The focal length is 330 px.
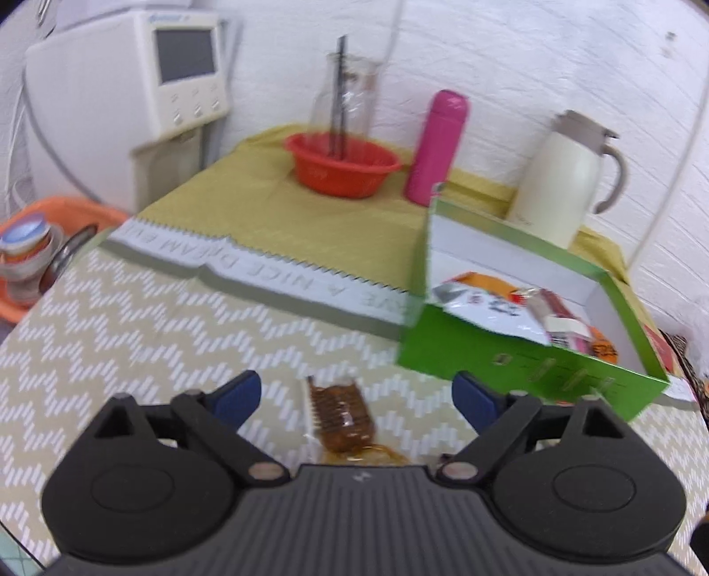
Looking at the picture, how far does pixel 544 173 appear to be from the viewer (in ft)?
1.521

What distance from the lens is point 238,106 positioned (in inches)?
21.58

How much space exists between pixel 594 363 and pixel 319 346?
8.86 inches

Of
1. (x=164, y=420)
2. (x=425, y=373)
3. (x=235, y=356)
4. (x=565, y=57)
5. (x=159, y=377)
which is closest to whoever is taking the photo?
(x=164, y=420)

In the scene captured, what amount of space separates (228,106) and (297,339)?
0.532 m

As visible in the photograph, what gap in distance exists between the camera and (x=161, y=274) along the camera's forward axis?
0.880 feet

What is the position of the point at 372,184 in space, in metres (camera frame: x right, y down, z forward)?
(0.011, -0.162, 0.466)

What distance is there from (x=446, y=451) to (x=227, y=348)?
17.6 cm

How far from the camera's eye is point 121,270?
25.7 centimetres

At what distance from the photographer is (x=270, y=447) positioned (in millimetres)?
183

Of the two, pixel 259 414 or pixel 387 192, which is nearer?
pixel 259 414

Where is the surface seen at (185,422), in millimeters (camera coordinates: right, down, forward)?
(-49, 35, 76)

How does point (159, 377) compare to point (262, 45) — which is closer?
point (159, 377)

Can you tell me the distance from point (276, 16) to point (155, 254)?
49.6 centimetres

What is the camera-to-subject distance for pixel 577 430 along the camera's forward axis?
0.068 metres

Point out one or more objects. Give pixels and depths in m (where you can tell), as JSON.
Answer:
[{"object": "bench", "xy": [155, 319], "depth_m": 0.229}, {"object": "brown wrapped snack", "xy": [341, 412]}]

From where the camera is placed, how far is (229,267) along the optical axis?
299 millimetres

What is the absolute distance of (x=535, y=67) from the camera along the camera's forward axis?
427mm
